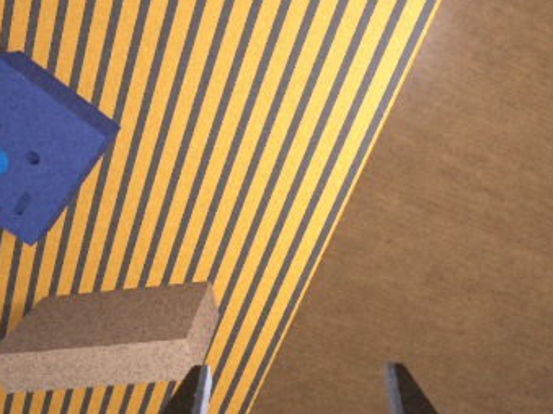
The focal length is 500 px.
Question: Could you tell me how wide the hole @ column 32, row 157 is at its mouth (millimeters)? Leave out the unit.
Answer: 12

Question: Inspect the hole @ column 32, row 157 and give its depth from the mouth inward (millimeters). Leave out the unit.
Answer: 9

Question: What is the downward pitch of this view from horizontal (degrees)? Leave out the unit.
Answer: 66

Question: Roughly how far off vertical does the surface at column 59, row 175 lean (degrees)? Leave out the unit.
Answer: 90

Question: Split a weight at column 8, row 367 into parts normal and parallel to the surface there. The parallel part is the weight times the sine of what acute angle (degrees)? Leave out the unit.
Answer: 0

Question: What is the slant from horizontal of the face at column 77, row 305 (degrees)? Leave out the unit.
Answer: 90

